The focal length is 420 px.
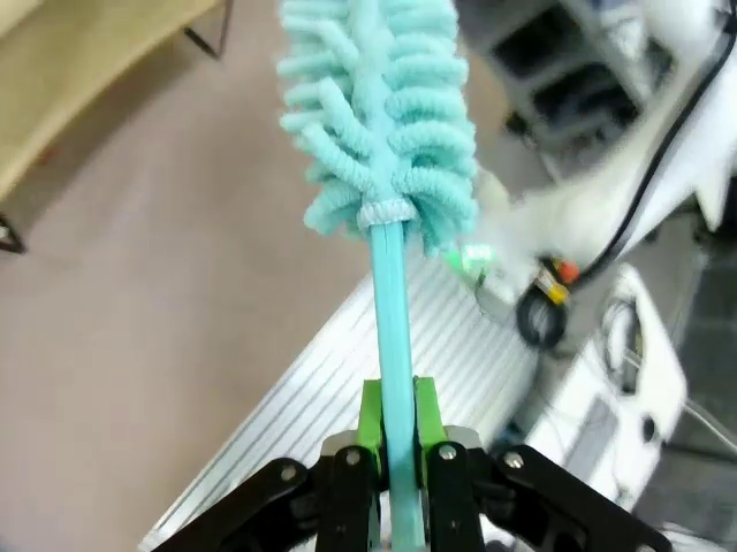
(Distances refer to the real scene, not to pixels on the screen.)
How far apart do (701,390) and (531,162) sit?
1.975 meters

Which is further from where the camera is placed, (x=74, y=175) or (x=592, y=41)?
(x=592, y=41)

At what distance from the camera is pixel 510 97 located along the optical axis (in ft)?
6.040

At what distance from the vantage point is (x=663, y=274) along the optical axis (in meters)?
2.402

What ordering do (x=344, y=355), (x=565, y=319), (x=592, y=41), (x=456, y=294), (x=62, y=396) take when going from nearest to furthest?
(x=62, y=396) → (x=344, y=355) → (x=456, y=294) → (x=565, y=319) → (x=592, y=41)

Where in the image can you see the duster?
(380, 114)

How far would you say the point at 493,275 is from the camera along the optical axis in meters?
0.853

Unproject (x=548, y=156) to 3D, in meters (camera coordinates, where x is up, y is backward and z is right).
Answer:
(0.684, -2.067, 0.955)

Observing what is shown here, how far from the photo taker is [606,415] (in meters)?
0.897

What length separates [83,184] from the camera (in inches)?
18.26

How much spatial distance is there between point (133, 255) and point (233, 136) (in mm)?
219

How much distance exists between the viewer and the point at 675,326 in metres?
2.562

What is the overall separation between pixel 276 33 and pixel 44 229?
1.506ft

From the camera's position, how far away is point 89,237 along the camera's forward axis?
0.469 m

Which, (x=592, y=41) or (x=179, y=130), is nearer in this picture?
(x=179, y=130)

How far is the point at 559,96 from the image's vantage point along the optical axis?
1806mm

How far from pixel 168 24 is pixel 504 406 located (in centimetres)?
95.5

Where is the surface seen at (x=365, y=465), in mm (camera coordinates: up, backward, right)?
(-47, -100, -2)
